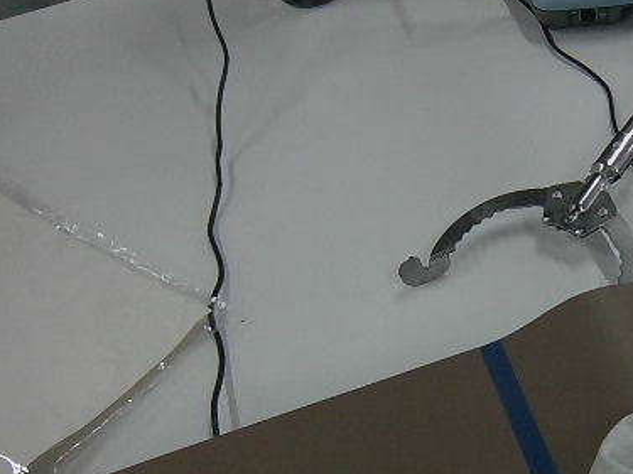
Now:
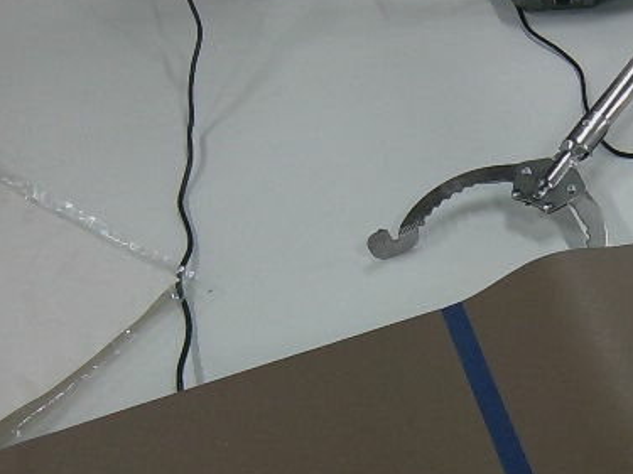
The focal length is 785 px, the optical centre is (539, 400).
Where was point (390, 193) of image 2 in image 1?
[420, 218]
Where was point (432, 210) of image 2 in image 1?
[463, 235]
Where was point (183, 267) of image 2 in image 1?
[214, 297]
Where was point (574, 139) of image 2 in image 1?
[605, 161]
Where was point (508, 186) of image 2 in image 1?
[539, 210]
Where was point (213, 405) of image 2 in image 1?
[254, 448]
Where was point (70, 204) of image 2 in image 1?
[101, 235]
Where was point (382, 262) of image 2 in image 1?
[413, 289]
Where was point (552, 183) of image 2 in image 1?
[584, 206]
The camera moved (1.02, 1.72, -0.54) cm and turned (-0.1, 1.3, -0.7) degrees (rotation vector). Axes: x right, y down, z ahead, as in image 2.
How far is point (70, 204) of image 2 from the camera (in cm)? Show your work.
Same point in image 1: (101, 235)
Lens distortion: small
With the camera's turn undone = (101, 235) rotated by (0.1, -1.3, 0.7) degrees = (79, 226)
Shift in y = 226 - 204 = 22 px
Pixels from centre = 226 - 400 = -174 px
Depth = (focal length · move down - pixels from centre · move ahead) / shift = (785 · 1.72 - (-174) · (-0.54)) / 22 = (1350.2 - 93.96) / 22 = 1256.24 / 22 = 57.1 cm
